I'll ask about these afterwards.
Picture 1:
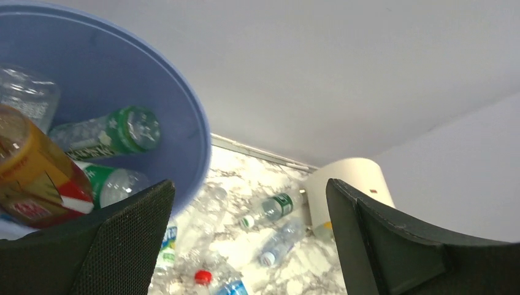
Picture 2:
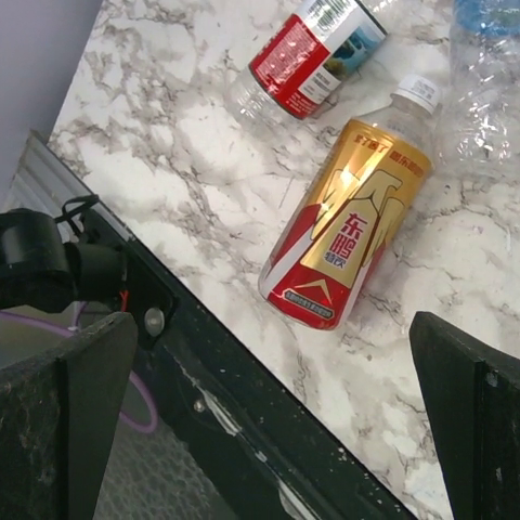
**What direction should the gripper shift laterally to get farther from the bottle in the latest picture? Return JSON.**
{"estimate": "left"}

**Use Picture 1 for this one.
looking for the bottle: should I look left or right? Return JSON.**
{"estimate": "left"}

